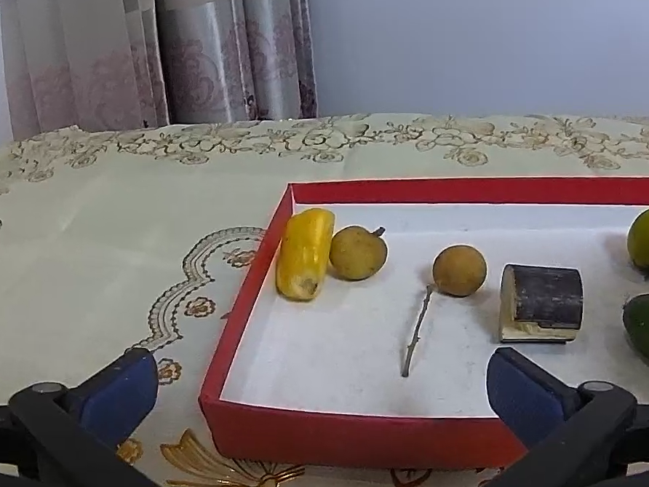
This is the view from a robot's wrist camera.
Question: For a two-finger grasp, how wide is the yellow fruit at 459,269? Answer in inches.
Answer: Looks like 1.1 inches.

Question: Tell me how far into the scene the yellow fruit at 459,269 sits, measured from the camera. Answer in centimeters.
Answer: About 26.5 centimeters from the camera.

